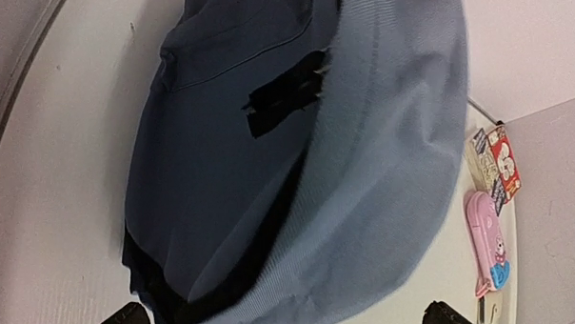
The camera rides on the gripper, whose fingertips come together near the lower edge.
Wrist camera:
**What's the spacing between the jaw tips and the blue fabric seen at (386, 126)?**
Approximately 72 mm.

